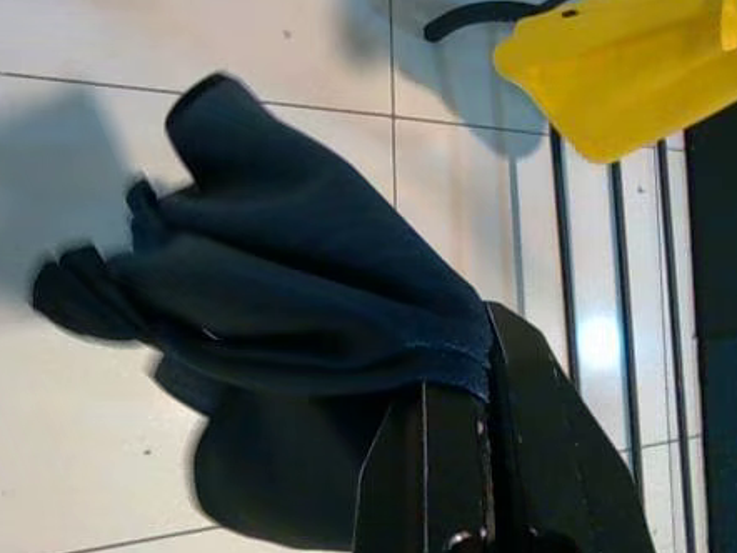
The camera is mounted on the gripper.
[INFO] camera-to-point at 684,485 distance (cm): 114
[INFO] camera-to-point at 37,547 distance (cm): 76
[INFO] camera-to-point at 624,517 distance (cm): 7
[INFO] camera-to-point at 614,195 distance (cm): 111
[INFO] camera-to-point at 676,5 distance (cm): 60
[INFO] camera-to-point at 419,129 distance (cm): 97
